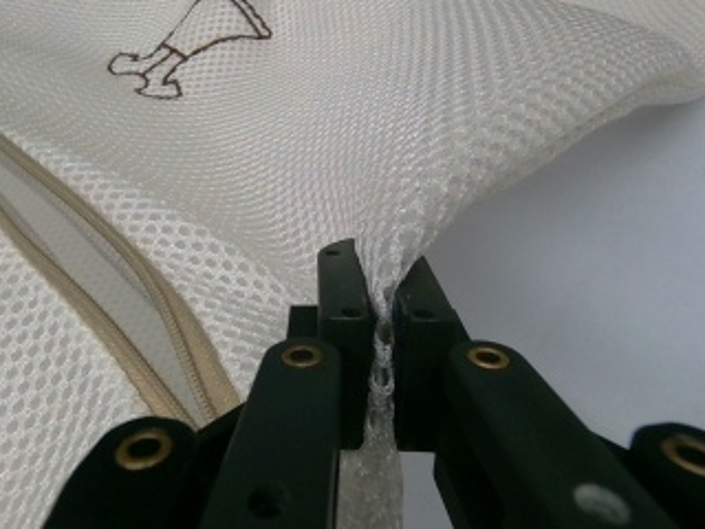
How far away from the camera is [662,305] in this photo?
6.68 inches

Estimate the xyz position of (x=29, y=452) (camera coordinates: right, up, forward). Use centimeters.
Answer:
(-7.0, -4.1, 10.0)

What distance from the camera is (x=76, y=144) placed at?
17.7cm

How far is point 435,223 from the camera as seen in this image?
0.098m

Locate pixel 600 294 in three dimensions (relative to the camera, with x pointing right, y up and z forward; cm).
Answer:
(8.8, -1.1, 17.4)

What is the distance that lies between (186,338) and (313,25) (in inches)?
6.38

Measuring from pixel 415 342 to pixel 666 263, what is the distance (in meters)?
0.144

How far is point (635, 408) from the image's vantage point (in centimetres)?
15.3

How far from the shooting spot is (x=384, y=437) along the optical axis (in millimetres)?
83

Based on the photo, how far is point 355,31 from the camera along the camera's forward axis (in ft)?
0.651

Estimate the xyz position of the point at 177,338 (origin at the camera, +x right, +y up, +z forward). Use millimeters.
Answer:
(-41, -17, 109)

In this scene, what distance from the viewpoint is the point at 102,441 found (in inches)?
2.19

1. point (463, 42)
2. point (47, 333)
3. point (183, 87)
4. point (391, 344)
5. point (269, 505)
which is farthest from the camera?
point (183, 87)

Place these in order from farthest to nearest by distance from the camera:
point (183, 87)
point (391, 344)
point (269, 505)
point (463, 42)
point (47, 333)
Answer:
point (183, 87) → point (463, 42) → point (47, 333) → point (391, 344) → point (269, 505)

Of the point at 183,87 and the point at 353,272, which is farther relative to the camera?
the point at 183,87

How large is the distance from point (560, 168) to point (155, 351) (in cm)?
17.3

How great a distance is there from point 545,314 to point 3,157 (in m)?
0.203

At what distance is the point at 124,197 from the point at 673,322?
18.2 cm

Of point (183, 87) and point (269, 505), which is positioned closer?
point (269, 505)

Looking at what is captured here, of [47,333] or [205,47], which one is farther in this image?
[205,47]

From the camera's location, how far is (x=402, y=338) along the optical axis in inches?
3.14

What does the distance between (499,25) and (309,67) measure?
77 millimetres

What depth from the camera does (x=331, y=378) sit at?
66 mm
